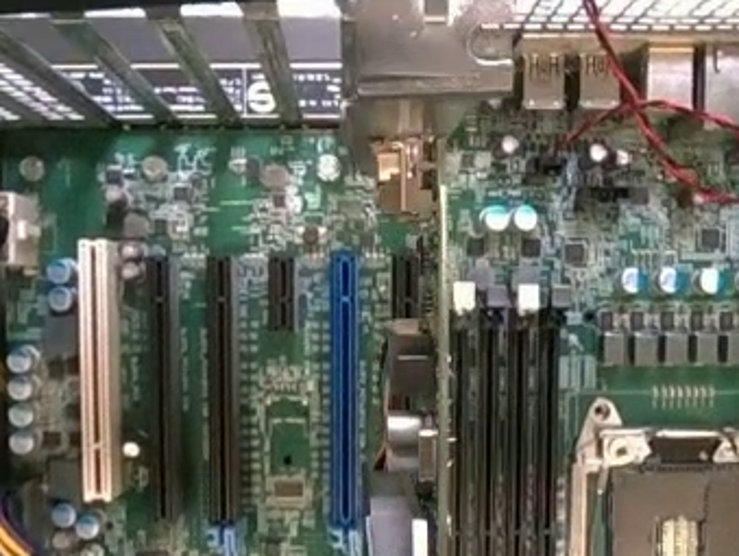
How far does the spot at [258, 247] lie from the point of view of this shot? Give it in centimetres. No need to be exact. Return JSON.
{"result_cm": 29}

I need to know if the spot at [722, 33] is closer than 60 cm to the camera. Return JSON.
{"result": true}

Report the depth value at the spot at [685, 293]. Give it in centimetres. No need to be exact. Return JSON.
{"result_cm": 29}

